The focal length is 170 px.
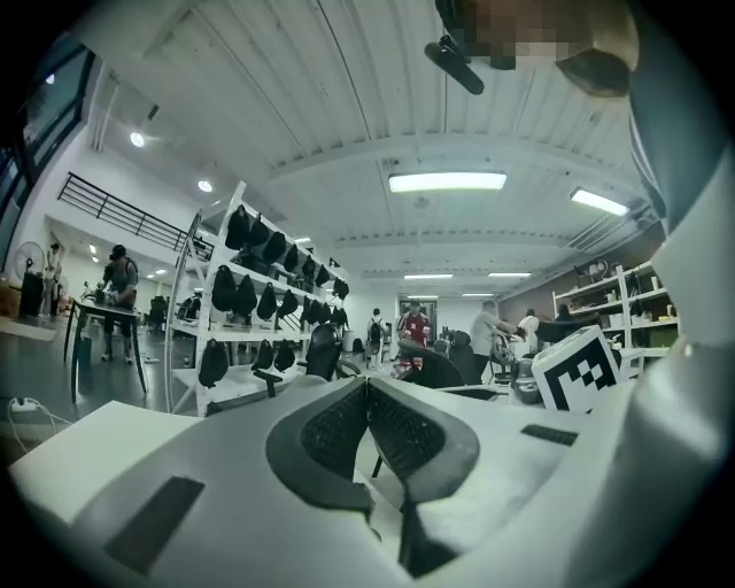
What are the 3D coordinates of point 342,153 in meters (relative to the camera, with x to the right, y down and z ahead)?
(-0.234, -1.410, 1.452)

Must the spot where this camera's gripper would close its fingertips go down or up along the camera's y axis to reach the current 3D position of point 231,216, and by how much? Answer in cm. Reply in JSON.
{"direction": "up", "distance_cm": 52.5}

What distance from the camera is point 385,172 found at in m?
1.81

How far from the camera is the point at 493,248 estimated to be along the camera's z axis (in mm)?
3216

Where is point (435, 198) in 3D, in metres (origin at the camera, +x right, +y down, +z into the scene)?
(0.971, -1.345, 2.155)

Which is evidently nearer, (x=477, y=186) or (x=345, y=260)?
(x=477, y=186)

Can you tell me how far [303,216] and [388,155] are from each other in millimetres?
1682

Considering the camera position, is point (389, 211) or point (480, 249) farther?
point (480, 249)

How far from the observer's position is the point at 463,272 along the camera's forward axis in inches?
171.88

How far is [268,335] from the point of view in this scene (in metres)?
1.18

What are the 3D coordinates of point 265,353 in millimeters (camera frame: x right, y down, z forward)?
(-704, 415, 1089)

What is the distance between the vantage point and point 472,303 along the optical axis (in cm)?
501.9

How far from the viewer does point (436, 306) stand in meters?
5.29

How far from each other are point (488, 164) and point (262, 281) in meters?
2.53

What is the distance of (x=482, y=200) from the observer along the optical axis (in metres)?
2.03

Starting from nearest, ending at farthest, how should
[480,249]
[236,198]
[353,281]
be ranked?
[236,198] → [480,249] → [353,281]

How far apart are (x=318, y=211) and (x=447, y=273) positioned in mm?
3450

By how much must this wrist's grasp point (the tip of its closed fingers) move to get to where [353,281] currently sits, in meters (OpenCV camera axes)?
(-0.414, -0.434, 5.245)

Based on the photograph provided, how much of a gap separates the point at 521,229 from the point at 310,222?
3.81 metres

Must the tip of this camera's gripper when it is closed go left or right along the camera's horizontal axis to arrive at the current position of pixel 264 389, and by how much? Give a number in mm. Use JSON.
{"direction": "left", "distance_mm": 743}

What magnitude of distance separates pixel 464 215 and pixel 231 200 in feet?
9.71

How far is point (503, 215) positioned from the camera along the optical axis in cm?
223.8

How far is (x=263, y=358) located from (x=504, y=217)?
12.000 feet

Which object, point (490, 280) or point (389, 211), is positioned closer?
point (389, 211)

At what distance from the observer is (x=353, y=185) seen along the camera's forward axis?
205.0 cm

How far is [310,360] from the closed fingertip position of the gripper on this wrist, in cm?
112.1

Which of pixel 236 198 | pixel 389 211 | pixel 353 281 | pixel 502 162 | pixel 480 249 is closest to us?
pixel 236 198
